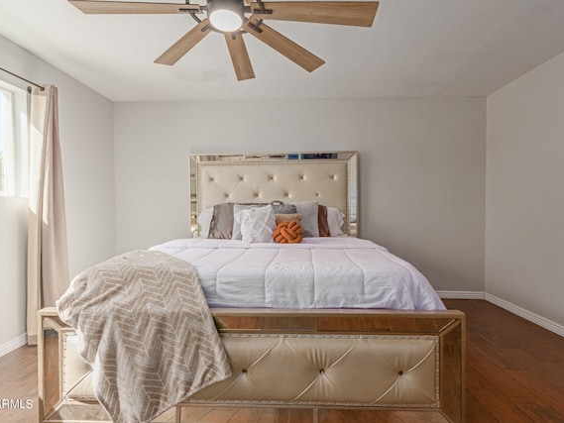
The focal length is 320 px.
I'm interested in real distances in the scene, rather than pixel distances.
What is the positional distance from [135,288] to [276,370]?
2.41 feet

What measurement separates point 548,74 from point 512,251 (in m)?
1.59

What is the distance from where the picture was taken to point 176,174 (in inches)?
143

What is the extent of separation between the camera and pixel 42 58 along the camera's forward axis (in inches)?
102

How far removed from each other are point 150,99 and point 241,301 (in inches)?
117

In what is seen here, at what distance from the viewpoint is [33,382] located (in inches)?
73.4

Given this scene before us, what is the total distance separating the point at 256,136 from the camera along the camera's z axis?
3.58 m

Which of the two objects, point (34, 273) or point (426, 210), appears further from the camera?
point (426, 210)

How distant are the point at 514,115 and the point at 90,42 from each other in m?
3.74

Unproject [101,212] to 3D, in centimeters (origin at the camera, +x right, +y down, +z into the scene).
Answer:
(-195, 1, 341)

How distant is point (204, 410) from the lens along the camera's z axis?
1.62 metres

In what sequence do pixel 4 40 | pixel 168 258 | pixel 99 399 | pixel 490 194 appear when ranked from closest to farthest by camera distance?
pixel 99 399 < pixel 168 258 < pixel 4 40 < pixel 490 194

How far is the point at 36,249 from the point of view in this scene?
235 centimetres

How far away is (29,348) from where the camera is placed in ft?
7.68

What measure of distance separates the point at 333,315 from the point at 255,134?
260cm

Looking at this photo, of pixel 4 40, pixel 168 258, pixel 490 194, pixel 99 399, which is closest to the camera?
pixel 99 399

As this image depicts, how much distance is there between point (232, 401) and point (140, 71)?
9.00ft

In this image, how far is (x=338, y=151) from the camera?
3474mm

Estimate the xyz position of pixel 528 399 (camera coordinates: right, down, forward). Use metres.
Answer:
(1.31, 1.00, 1.69)

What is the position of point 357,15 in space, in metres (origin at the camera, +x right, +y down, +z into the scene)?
(0.35, -0.92, 1.48)

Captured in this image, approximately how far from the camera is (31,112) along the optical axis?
2442 millimetres

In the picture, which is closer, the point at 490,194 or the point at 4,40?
the point at 4,40

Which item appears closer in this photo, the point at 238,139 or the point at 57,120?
the point at 57,120
